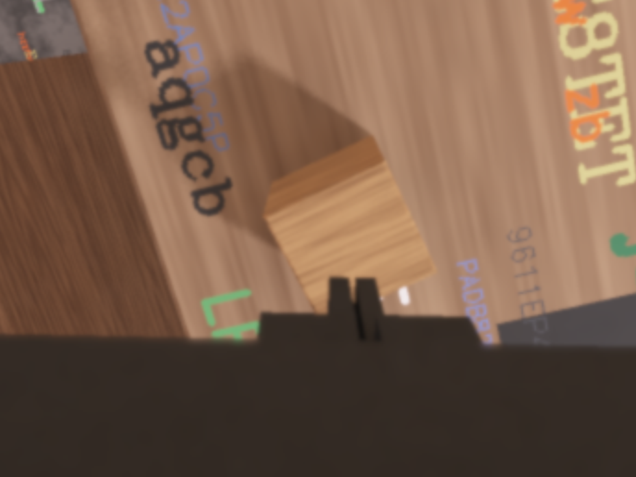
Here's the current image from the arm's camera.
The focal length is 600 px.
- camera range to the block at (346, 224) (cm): 13.2
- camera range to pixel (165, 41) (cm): 14.6
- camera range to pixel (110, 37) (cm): 14.6
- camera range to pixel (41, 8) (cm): 70.7
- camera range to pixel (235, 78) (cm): 14.9
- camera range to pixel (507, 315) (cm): 17.2
